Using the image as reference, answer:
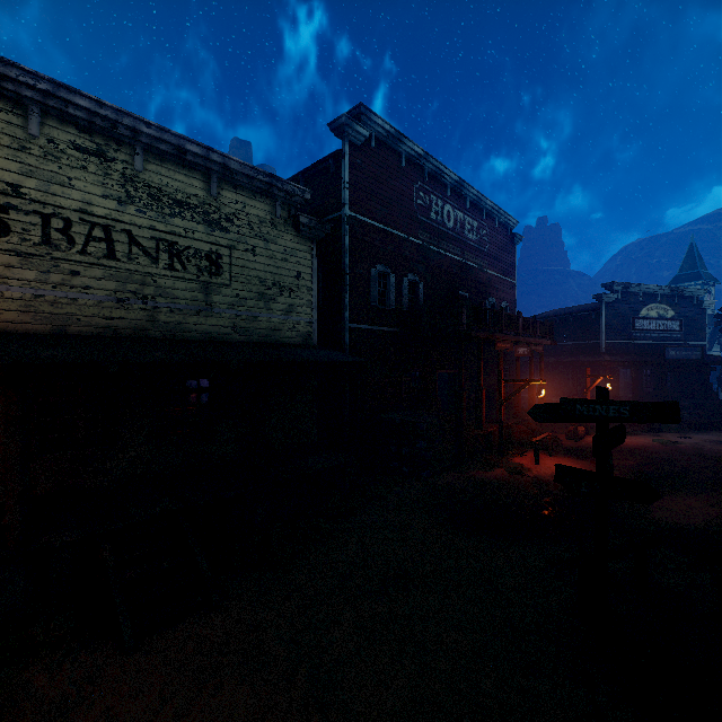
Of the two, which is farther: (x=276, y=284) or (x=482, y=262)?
(x=482, y=262)

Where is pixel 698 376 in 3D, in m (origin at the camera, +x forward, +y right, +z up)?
(26.41, 24.71, -1.11)

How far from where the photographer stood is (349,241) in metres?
12.8

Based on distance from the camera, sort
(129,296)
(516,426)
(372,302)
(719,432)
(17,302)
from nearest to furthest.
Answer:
(17,302), (129,296), (372,302), (516,426), (719,432)

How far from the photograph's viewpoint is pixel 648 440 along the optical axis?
17031 mm

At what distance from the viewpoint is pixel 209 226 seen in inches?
359

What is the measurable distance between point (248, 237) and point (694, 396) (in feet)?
101

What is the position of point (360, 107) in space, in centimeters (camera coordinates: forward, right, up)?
(1288, -2, 904)

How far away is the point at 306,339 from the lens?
11.3m

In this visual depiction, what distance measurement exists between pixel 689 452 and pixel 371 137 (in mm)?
17886

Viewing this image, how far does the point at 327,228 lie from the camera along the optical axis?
11.6m

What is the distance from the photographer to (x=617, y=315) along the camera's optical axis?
24.2 metres

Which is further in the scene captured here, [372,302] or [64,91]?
[372,302]

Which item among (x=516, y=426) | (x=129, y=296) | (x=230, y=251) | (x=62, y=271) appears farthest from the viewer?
(x=516, y=426)

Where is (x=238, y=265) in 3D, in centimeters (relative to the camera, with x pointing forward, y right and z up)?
(967, -328, 255)

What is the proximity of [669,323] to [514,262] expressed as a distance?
482 inches

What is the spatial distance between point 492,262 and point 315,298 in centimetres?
1426

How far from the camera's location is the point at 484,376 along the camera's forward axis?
68.2 feet

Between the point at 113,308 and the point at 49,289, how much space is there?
1.07 metres

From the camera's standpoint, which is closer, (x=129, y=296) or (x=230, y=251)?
(x=129, y=296)

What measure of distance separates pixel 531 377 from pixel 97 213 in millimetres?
18721

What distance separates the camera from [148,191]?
319 inches

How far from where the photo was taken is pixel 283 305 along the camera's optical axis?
10.7 meters
